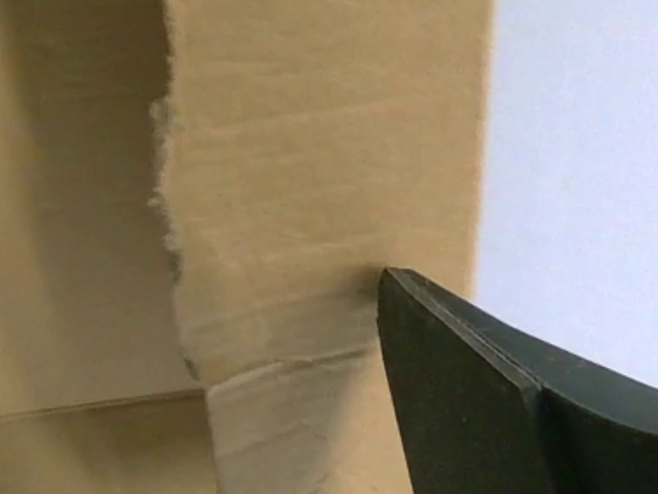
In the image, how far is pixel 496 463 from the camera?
0.096 meters

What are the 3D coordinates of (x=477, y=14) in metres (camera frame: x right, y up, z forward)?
(0.025, 0.041, 0.135)

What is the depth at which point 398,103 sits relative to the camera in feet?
0.451

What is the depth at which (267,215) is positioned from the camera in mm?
136

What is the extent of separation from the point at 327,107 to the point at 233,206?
0.94 inches

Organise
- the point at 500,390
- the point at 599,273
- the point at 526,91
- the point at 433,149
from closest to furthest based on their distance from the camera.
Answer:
the point at 500,390 → the point at 433,149 → the point at 526,91 → the point at 599,273

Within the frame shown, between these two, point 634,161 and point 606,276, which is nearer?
point 634,161

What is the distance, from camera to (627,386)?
91mm

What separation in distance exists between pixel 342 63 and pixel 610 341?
444mm

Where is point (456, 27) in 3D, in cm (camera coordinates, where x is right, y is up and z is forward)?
(2.2, 3.8, 13.5)

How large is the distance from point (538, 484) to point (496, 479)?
11 millimetres

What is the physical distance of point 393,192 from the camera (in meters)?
0.145

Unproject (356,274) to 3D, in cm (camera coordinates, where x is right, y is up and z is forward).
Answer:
(0.5, -0.5, 14.9)

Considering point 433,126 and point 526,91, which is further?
point 526,91

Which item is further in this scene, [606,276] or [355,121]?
[606,276]

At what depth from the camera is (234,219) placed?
133 mm

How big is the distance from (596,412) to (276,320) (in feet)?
0.247

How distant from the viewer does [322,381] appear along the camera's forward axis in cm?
15.7

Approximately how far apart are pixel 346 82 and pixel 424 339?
4.5 centimetres

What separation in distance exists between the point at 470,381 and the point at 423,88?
0.187 ft

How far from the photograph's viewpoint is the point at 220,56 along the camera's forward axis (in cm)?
11.9

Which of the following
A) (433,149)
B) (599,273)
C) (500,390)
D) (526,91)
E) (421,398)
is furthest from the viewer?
(599,273)

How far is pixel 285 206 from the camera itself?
0.136 meters
